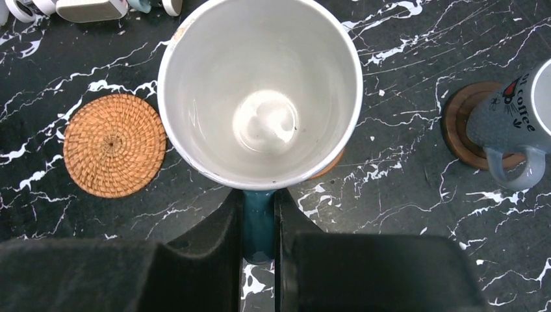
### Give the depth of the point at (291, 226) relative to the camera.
3.5 inches

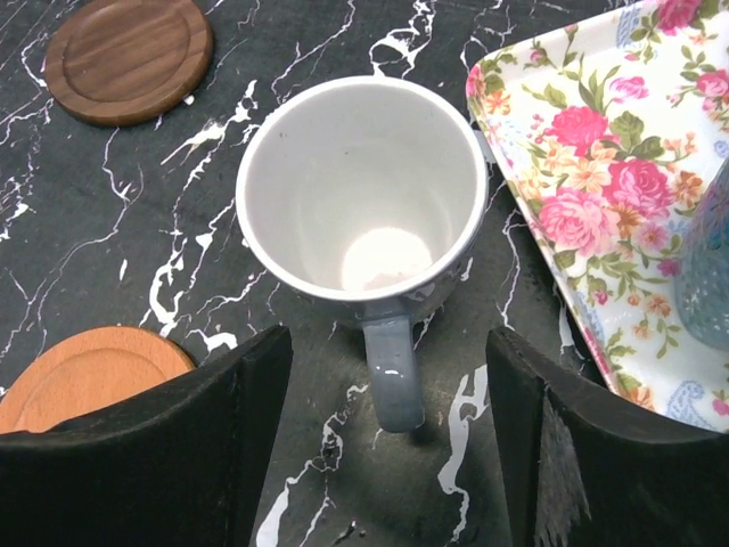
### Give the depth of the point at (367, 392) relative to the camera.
8.0 inches

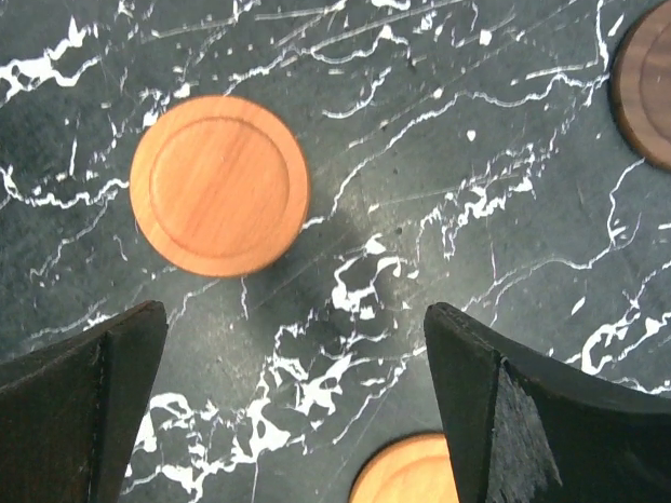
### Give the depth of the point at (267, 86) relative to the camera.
9.2 inches

